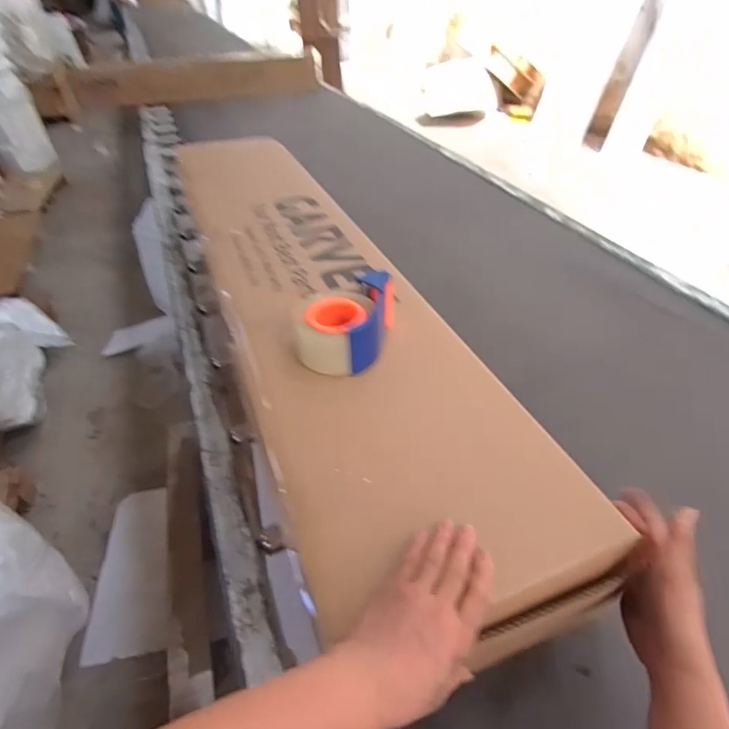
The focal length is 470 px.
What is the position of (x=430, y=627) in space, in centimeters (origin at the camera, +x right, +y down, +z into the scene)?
(4.8, 19.0, 33.7)

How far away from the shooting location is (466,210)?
1.117 meters

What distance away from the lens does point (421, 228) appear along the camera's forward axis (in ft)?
3.752

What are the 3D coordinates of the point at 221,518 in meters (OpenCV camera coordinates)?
(-0.196, 0.211, 0.638)

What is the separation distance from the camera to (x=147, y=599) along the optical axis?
1.393 metres

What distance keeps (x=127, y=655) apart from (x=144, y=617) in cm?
10.4

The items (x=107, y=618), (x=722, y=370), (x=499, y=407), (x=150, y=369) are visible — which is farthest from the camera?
(x=150, y=369)

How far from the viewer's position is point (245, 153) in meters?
1.214

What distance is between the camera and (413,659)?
1.061 ft

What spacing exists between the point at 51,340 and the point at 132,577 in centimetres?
117.4

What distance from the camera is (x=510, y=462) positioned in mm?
520

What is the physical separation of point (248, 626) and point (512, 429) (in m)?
0.379

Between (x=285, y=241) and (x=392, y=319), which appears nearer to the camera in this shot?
(x=392, y=319)

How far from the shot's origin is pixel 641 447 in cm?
87.5

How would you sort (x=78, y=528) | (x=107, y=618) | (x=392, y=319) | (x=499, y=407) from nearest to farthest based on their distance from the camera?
1. (x=499, y=407)
2. (x=392, y=319)
3. (x=107, y=618)
4. (x=78, y=528)

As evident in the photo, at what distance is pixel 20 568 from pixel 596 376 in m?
1.269

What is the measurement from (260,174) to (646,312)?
0.907m

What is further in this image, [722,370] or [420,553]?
[722,370]

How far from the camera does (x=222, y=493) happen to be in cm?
67.1

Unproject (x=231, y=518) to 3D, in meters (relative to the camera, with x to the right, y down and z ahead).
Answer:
(-0.182, 0.212, 0.640)

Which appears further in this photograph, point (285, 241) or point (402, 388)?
point (285, 241)

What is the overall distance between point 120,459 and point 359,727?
1.760 meters

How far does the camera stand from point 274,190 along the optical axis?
1.080 meters
